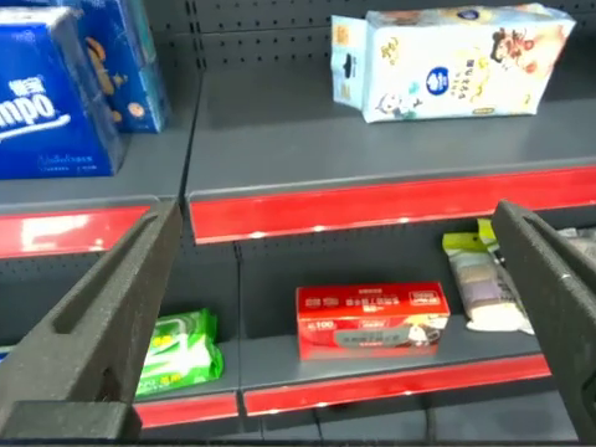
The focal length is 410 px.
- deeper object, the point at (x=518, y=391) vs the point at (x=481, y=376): the point at (x=518, y=391)
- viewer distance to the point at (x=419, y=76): 42.8 centimeters
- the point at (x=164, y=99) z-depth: 47.8 centimeters
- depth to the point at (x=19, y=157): 38.3 centimeters
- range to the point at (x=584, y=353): 8.0 centimeters
